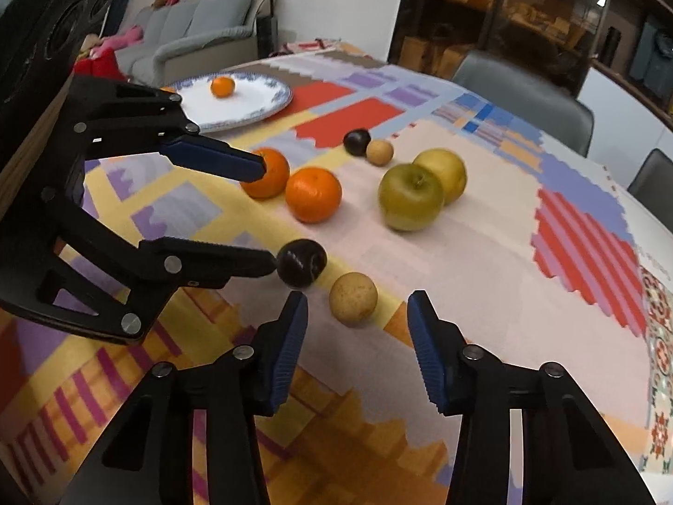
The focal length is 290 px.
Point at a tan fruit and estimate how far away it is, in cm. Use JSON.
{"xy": [354, 296], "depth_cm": 14.6}
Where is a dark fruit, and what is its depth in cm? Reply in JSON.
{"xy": [302, 258], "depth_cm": 15.7}
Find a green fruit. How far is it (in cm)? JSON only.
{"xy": [411, 193], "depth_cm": 18.7}
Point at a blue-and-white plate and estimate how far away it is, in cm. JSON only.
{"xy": [259, 97], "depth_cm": 34.8}
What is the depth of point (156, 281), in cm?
8.2
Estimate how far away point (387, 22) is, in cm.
136.5
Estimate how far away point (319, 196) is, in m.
0.188
